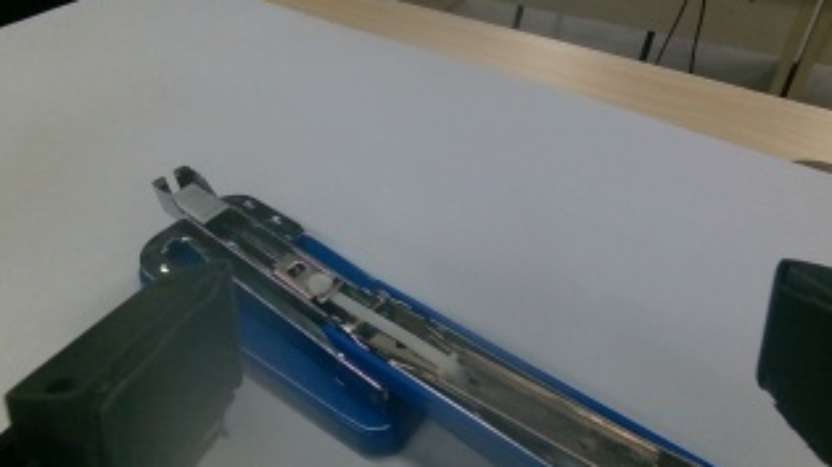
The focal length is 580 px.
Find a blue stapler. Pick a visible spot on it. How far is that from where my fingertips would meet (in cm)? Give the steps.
Where the fingertips would meet: at (490, 278), depth ~ 11.2 cm
Blue stapler: at (365, 357), depth ~ 16.8 cm
Ahead = object depth - fingertip depth = 16.8 - 11.2 = 5.6 cm
Right of the fingertips ~ -3.2 cm
Down from the fingertips ~ 2.7 cm
Total distance = sqrt(ahead**2 + right**2 + down**2) = sqrt(5.6**2 + (-3.2)**2 + 2.7**2) = 7.0 cm
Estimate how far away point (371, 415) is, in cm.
17.4
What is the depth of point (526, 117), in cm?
31.2
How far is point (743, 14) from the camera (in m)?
1.228
